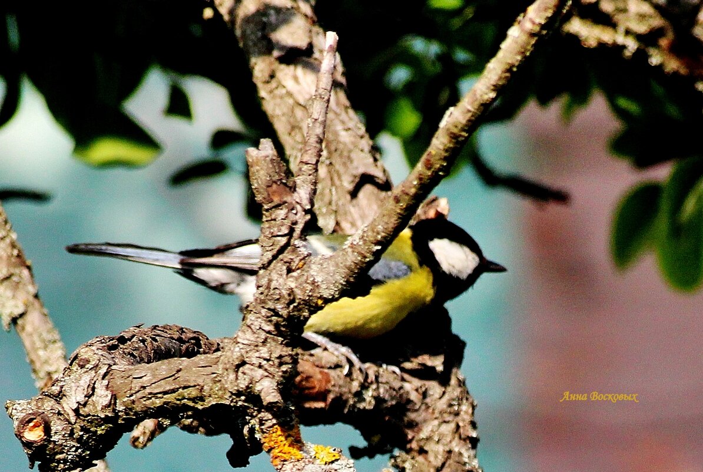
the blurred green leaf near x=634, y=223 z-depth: 42 cm
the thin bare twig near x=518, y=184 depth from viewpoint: 41 cm
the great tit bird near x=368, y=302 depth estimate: 41 cm
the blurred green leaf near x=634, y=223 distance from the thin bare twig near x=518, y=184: 4 cm
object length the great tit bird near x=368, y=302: 15 cm
